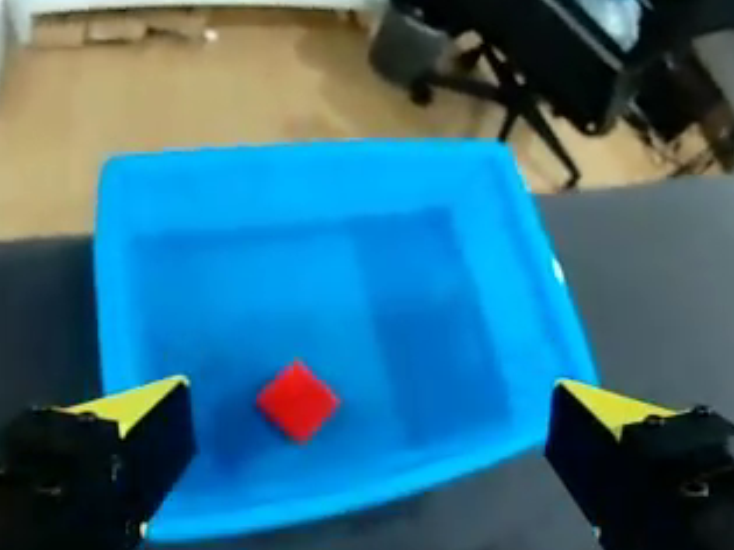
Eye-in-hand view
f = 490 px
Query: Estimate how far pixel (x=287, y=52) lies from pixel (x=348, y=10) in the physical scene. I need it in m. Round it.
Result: 0.30 m or so.
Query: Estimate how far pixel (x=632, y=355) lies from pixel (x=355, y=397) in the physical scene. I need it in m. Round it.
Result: 0.23 m or so.
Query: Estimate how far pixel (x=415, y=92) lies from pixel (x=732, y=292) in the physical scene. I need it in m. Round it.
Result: 1.09 m or so.
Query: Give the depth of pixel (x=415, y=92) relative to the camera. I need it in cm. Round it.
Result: I'd estimate 133 cm.
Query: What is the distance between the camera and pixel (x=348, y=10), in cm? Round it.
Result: Approximately 141 cm.
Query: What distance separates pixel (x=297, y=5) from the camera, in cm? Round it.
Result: Maybe 123 cm.
